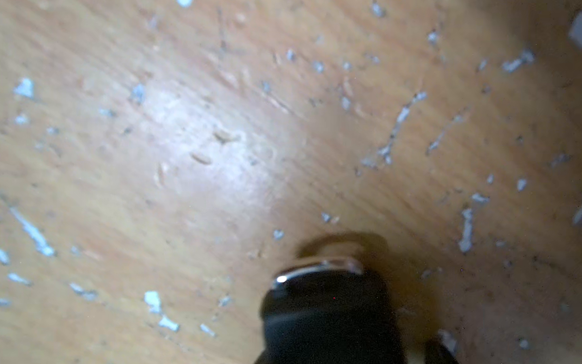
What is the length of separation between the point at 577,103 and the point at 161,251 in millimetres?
107

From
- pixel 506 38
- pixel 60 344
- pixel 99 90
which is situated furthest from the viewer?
pixel 60 344

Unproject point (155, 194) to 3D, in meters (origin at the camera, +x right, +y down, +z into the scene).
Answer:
(-0.033, 0.003, 0.086)

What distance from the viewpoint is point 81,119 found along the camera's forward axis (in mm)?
83

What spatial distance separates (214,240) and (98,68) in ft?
0.147

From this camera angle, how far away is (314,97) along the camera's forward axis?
7.1 cm

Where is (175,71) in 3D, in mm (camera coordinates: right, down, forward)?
(-24, -23, 75)

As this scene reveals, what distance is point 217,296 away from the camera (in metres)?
0.094

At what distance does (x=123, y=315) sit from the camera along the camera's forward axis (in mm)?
102

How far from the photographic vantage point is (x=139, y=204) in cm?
8.8

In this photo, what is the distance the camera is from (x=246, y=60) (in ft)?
0.233

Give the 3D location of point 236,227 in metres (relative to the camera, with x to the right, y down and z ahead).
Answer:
(-0.013, 0.011, 0.085)

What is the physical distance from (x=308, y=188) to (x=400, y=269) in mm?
32

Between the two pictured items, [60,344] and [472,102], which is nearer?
[472,102]

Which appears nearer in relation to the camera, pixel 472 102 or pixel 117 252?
pixel 472 102

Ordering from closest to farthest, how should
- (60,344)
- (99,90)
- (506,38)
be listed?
(506,38) → (99,90) → (60,344)

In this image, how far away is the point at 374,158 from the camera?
73 mm

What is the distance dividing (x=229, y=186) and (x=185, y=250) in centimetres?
2.2

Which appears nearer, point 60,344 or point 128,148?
point 128,148

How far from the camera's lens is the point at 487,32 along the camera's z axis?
60 millimetres

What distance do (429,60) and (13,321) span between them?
0.442 feet

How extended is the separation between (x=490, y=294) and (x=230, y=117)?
80 mm

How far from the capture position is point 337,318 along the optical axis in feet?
0.232
